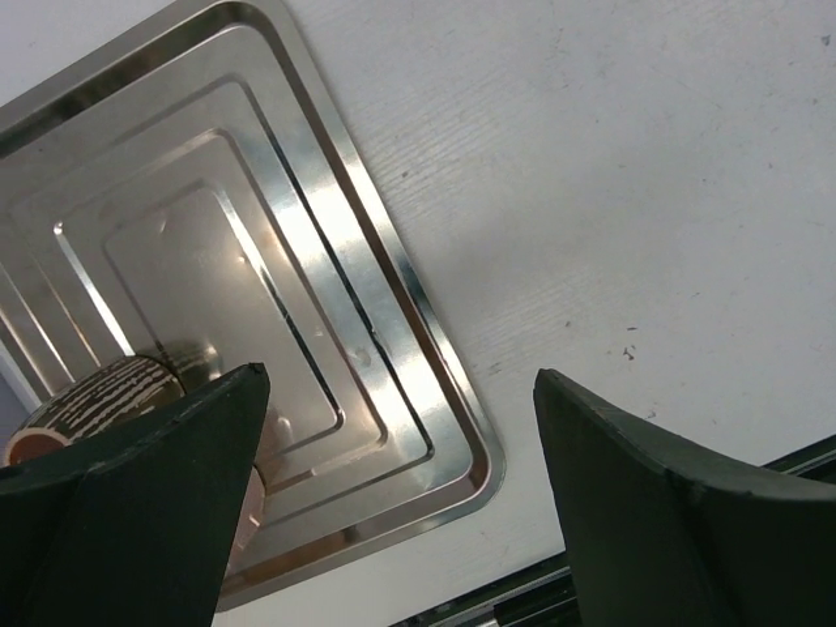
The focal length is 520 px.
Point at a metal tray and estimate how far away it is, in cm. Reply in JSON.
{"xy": [196, 222], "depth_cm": 31.3}
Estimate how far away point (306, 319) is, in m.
0.322
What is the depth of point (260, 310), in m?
0.322
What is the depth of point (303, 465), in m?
0.342
